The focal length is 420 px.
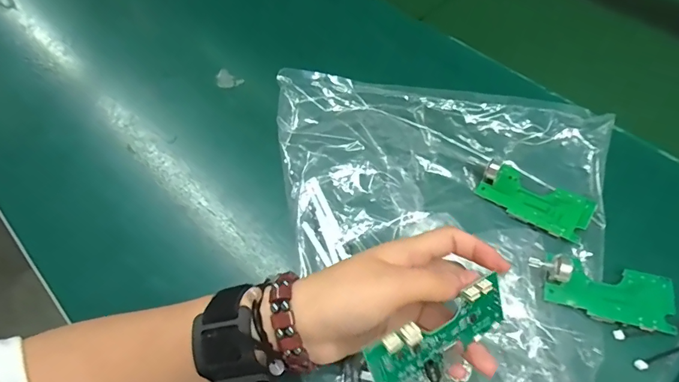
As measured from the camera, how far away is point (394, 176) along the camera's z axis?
35.1 cm

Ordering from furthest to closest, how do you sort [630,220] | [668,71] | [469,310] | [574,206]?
[668,71], [630,220], [574,206], [469,310]

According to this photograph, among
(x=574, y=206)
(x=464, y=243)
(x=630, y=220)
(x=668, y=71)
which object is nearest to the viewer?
(x=464, y=243)

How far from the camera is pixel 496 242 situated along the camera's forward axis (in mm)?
326

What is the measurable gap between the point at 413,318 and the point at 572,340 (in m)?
0.116

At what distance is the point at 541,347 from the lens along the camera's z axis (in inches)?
11.07

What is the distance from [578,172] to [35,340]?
0.411m

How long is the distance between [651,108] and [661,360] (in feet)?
0.898

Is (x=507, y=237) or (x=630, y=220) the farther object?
(x=630, y=220)

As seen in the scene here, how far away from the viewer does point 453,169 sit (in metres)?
0.364

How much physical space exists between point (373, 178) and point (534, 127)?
147 mm

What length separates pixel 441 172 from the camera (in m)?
0.360

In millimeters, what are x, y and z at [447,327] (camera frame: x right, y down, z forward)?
(58, 74, 227)

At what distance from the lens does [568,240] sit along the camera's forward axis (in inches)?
12.73

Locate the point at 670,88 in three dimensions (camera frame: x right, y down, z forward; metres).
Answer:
(0.341, -0.105, 0.433)

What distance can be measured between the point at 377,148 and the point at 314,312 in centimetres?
17.5

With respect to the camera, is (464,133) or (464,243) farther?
(464,133)

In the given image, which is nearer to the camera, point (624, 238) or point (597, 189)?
point (597, 189)

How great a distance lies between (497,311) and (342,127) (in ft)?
0.692

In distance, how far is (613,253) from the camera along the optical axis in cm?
37.7

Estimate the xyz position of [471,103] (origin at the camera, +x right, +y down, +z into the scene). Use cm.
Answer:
(11.6, -7.8, 37.1)

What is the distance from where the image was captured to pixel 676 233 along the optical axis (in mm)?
354

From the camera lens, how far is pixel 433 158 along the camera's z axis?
369mm
